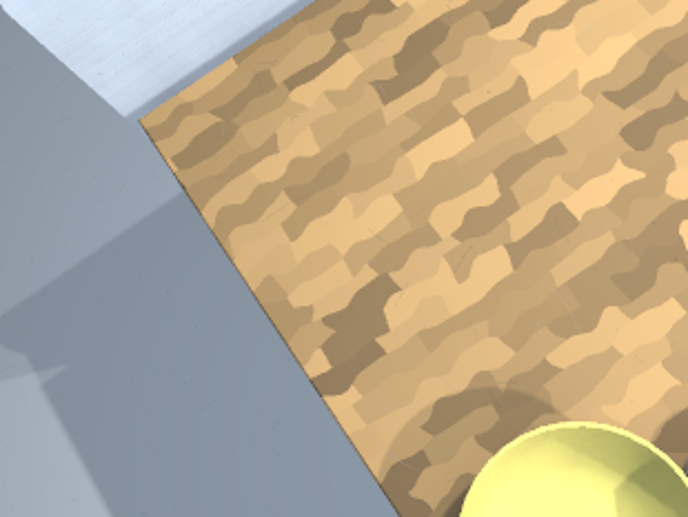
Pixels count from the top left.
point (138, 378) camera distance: 118.8 cm
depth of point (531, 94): 43.7 cm
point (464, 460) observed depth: 36.5 cm
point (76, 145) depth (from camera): 139.5 cm
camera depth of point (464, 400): 37.7 cm
